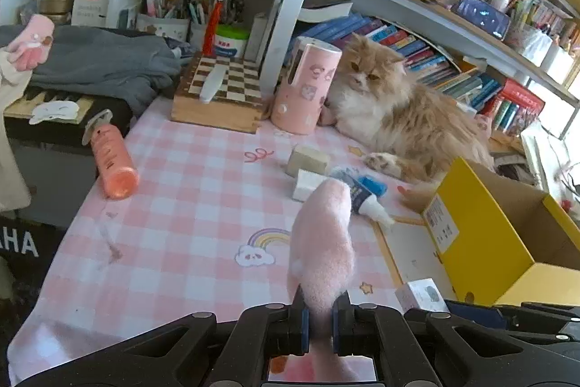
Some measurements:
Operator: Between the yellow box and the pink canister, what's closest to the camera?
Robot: the yellow box
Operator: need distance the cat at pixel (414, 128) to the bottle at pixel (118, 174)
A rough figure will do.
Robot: approximately 50 cm
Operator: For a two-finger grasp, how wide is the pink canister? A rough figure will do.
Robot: approximately 8 cm
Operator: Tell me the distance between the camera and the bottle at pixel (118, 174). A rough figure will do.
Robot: approximately 30 cm
